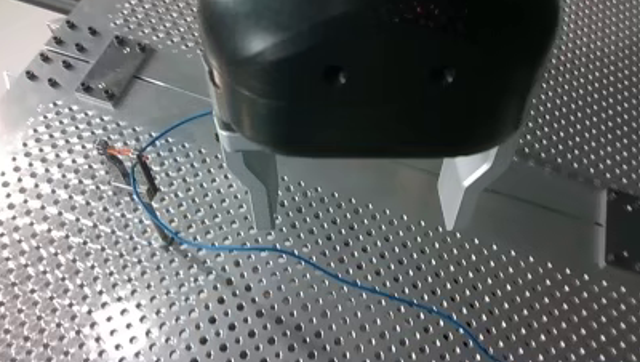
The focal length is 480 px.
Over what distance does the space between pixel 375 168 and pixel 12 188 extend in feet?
1.28

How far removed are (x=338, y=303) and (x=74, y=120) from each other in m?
0.37

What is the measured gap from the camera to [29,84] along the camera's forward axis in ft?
1.92

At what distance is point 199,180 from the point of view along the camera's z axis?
537mm

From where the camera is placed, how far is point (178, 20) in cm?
65.2

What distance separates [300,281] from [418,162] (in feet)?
0.66

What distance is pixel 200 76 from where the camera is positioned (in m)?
0.61

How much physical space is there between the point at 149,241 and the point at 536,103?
49.8 centimetres

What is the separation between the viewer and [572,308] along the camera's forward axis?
0.50 metres

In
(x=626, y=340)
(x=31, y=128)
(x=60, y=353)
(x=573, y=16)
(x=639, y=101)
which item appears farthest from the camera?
(x=573, y=16)

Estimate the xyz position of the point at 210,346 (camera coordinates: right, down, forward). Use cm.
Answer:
(-10.2, 15.4, 45.0)

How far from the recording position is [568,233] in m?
0.54

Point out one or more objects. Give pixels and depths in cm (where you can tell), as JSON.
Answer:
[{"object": "blue cable", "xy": [316, 266]}, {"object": "orange-tipped clip post", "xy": [119, 162], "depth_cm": 37.6}]

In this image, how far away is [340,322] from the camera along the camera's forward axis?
0.47 metres

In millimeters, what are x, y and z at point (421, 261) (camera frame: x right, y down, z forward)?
(107, 85, 509)

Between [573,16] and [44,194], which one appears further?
[573,16]

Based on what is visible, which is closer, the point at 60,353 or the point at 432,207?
the point at 60,353

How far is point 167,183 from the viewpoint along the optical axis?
0.53m
